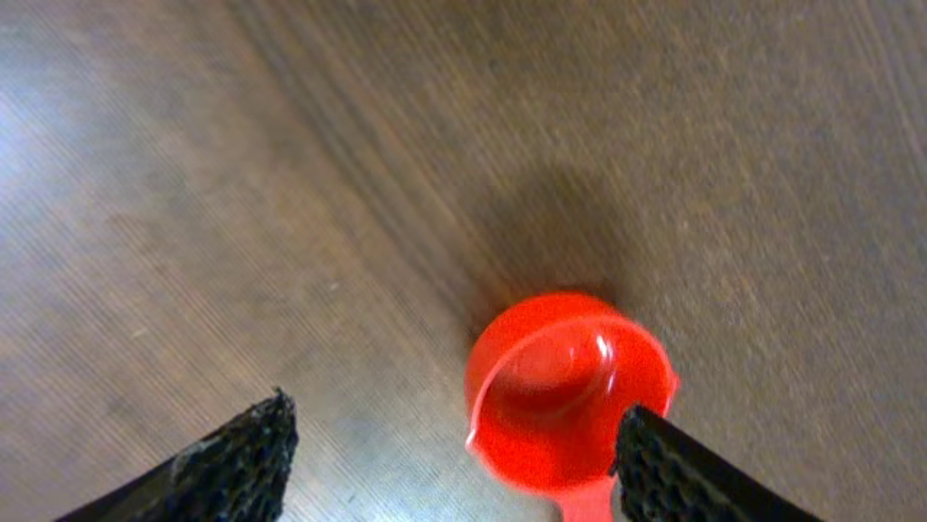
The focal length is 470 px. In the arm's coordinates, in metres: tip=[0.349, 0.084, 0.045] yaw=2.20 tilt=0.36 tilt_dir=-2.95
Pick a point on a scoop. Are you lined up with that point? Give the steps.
Scoop: at (568, 363)
Where the gripper would land: (432, 342)
Gap right in the image ≈ 0.044 m
Gap up in the image ≈ -0.007 m
Image right, in the arm's axes = (cos(yaw), sin(yaw)) = (cos(2.20), sin(2.20)) = (-0.589, 0.808)
Image up, in the arm's axes = (-sin(yaw), cos(yaw)) = (-0.808, -0.589)
Move = gap right × image right + gap up × image up = 0.044 × (-0.589, 0.808) + (-0.007) × (-0.808, -0.589) = (-0.020, 0.040) m
New position = tip + move = (0.349, 0.084) + (-0.020, 0.040) = (0.329, 0.124) m
Length of the move = √((-0.020)² + 0.040²) = 0.045 m
Lined up (within 0.02 m)? 0.045 ≥ 0.02, so no
